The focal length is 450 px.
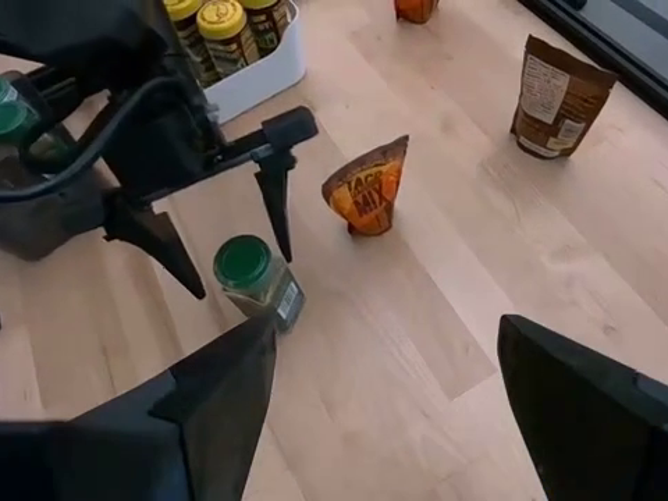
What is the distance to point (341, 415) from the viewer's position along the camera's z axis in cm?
37.6

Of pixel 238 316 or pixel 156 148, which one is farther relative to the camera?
pixel 238 316

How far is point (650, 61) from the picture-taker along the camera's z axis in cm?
153.0

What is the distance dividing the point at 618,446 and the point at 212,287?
418mm

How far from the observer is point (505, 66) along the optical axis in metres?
0.518

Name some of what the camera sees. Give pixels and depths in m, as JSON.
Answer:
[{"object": "orange packet", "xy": [369, 188], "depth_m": 0.401}, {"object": "jar", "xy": [255, 280], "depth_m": 0.333}]

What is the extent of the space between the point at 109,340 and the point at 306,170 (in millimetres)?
263

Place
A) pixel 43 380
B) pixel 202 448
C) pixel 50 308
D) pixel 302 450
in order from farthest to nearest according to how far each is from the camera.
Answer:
pixel 50 308, pixel 43 380, pixel 302 450, pixel 202 448

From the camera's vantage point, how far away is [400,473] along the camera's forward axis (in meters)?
0.349

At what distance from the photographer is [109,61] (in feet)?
0.824

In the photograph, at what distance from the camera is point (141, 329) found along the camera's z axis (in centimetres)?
44.1

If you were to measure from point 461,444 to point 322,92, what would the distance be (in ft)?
1.347

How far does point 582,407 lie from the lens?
7.3cm

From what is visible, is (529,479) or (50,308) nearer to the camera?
(529,479)

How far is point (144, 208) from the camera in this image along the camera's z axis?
318mm

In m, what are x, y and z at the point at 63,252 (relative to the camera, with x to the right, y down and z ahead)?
(-0.296, 0.002, 0.499)

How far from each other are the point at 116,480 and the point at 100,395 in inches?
17.04

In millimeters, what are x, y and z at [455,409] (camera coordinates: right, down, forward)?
(99, 129, 363)
